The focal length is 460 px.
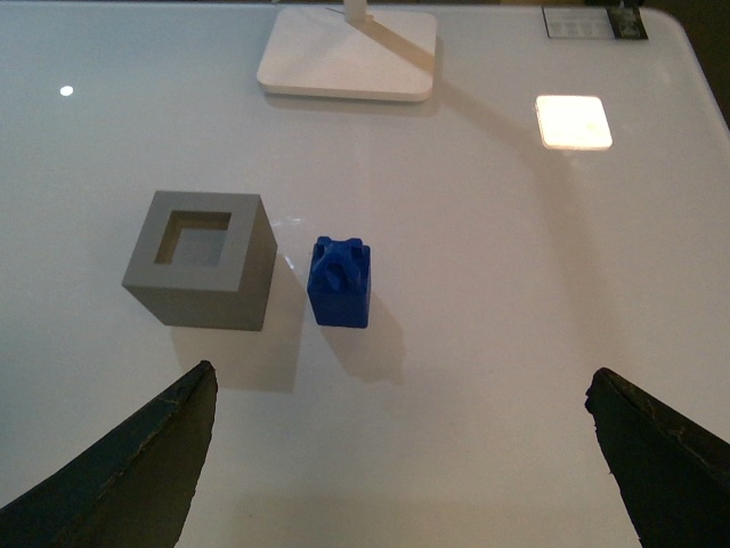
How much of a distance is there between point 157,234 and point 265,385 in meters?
0.149

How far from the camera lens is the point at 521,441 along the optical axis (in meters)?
0.354

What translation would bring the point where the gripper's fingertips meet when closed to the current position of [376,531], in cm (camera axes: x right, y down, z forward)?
(0.1, 15.9, 22.4)

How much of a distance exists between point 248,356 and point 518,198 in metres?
0.315

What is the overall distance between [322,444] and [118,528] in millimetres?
303

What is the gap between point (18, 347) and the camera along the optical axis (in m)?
0.396

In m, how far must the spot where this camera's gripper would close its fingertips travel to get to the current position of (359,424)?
0.278

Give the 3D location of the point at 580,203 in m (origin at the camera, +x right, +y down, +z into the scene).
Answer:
(0.224, -0.079, 0.472)

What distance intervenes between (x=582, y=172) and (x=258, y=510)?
455 mm

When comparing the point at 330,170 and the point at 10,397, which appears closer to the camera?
the point at 10,397

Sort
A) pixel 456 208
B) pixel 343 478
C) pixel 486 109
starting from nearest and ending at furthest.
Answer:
pixel 343 478 < pixel 456 208 < pixel 486 109

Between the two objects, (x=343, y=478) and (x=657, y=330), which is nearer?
(x=343, y=478)

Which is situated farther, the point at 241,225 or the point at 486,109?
the point at 486,109

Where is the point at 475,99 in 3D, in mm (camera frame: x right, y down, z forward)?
(134, -219, 553)

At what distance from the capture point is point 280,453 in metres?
0.352

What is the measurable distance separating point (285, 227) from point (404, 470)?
0.254 metres

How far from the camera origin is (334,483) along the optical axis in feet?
1.118

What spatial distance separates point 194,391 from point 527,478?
0.324m

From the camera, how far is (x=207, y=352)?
1.287 feet

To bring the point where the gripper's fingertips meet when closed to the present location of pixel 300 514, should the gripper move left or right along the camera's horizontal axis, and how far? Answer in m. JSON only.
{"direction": "left", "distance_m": 0.055}

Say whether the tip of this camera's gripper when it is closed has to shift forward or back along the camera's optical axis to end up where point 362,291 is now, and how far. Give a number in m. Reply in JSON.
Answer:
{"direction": "forward", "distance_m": 0.244}

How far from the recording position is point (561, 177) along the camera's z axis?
0.490 metres

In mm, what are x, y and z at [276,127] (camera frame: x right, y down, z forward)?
(-104, -179, 534)

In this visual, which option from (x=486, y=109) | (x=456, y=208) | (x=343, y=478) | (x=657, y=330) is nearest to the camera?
(x=343, y=478)

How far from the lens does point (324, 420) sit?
1.194ft

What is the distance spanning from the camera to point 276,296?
1.379ft

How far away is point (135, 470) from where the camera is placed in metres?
0.069
